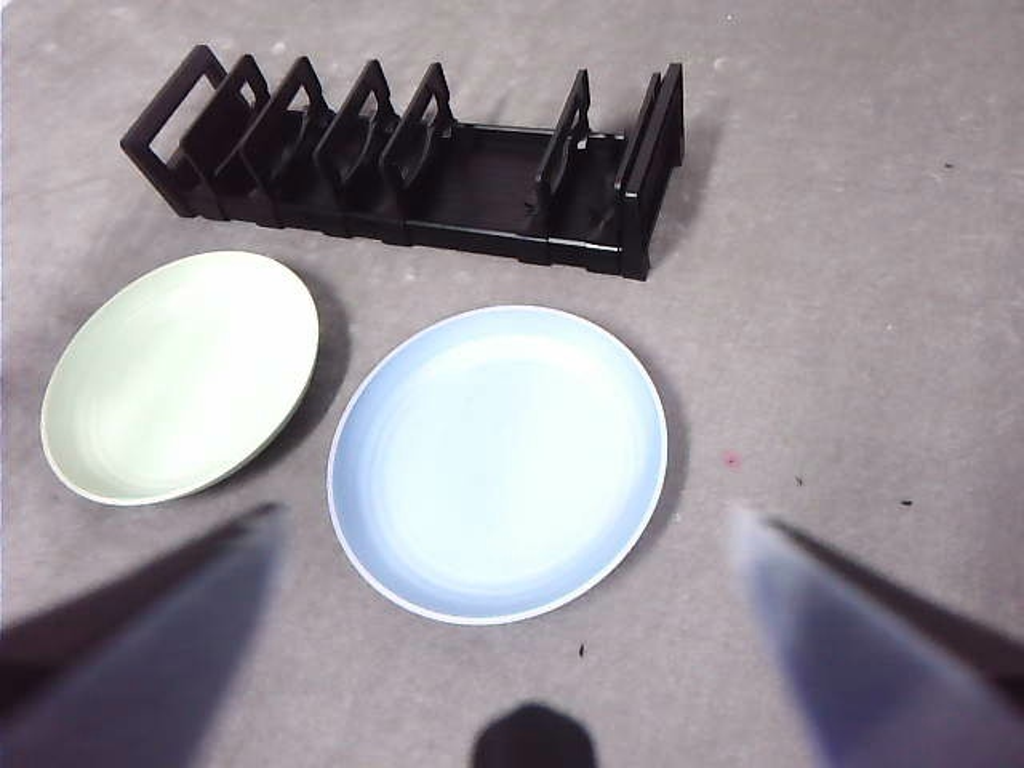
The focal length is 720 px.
Input: Planning a pinch grasp: is the blue plate narrower than the 10 in finger gap? (Y/N)
Output: Y
Input: distance camera the blue plate
Roughly is fine.
Output: 17 in
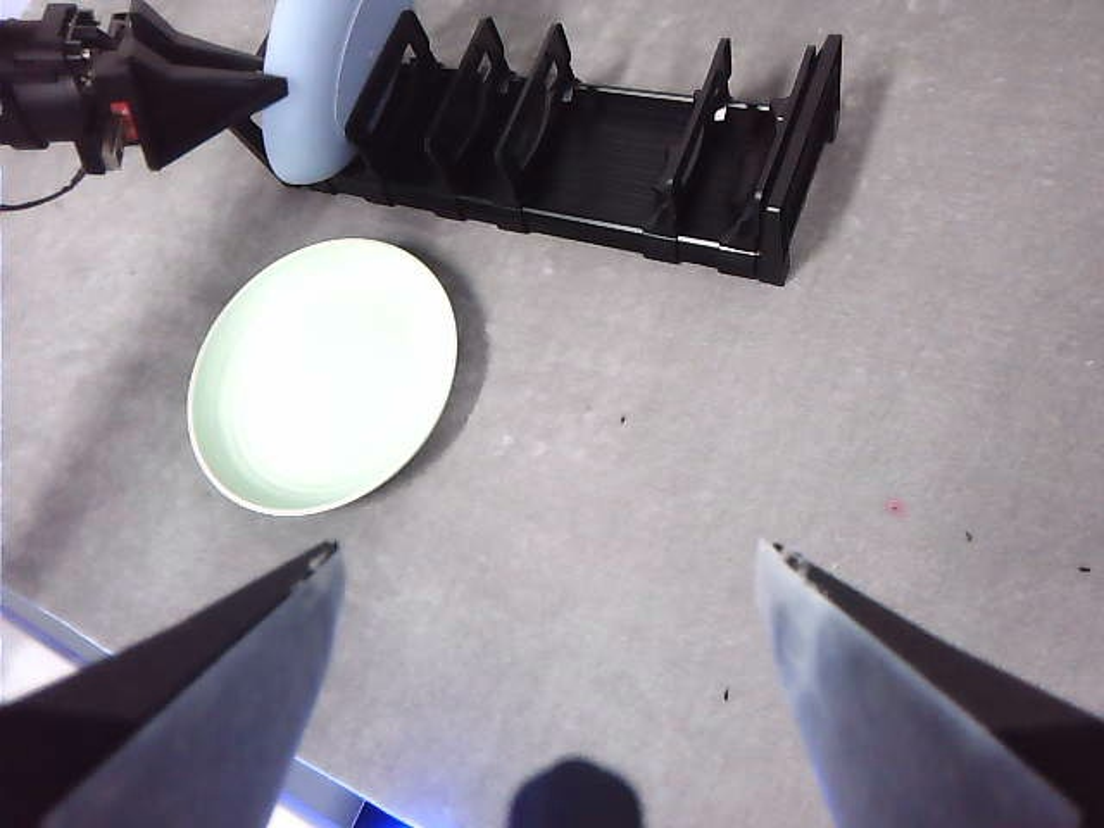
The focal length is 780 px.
Input: Planning a pinch grasp: is the green plate located at 323,375 narrower than the 10 in finger gap? (Y/N)
Output: Y
Input: distance camera the green plate located at 323,375
Roughly is fine.
Output: 22 in
